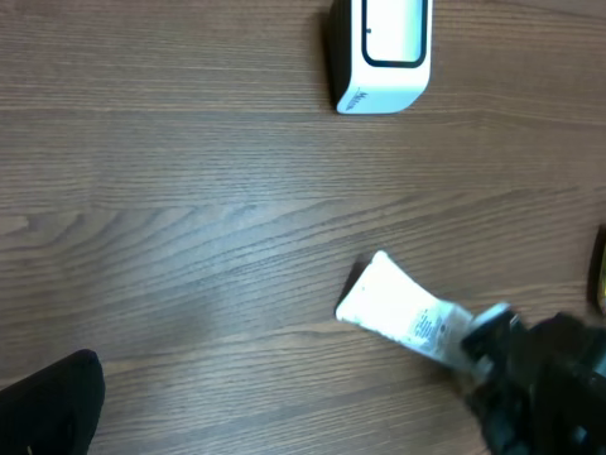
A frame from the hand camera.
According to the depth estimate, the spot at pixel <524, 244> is 50.0 centimeters from the camera.
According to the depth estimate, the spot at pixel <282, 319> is 38.6 centimeters from the camera.
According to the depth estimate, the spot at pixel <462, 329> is 42.6 centimeters from the camera.
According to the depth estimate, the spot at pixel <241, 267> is 37.9 centimeters from the camera.
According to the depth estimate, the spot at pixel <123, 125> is 36.0 centimeters from the camera.
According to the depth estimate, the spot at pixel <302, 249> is 40.1 centimeters from the camera.
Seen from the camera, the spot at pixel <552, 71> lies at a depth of 55.5 centimeters.
